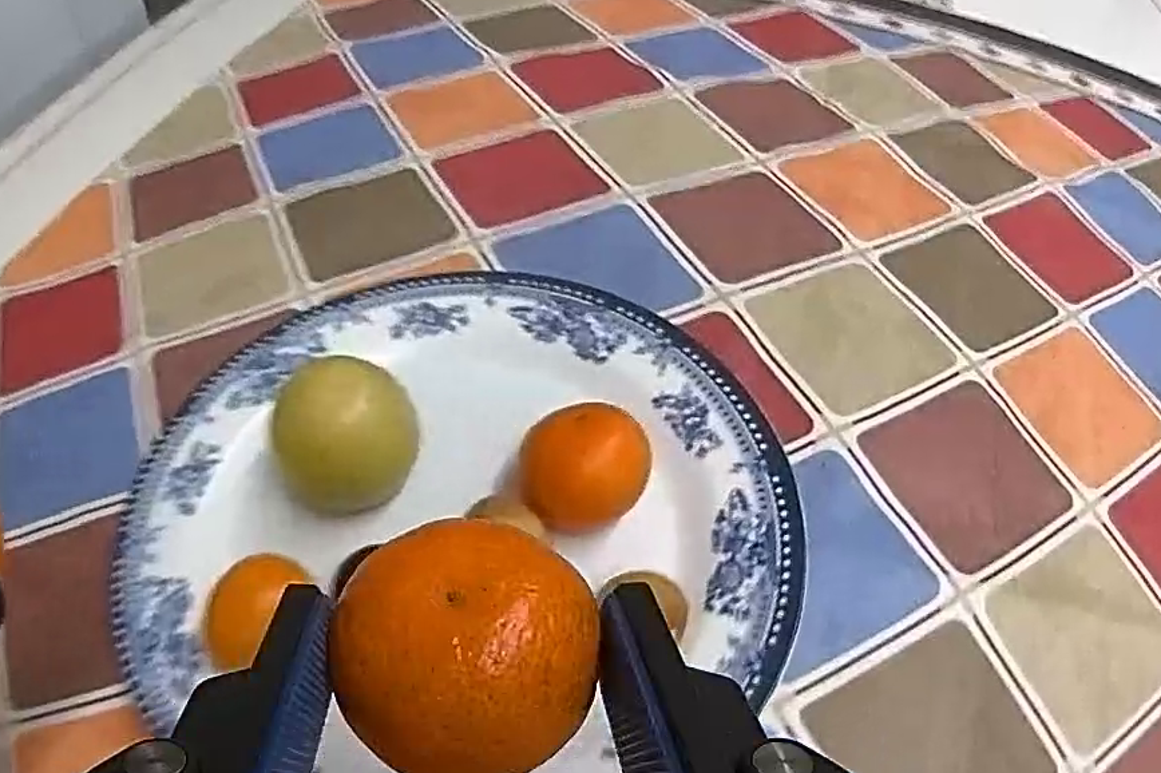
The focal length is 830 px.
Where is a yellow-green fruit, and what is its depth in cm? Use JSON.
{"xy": [345, 420], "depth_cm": 24.7}
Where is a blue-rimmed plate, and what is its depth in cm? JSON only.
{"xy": [487, 353], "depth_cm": 30.5}
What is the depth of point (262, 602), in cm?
22.1
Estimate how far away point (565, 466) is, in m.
0.240
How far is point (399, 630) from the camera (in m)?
0.109
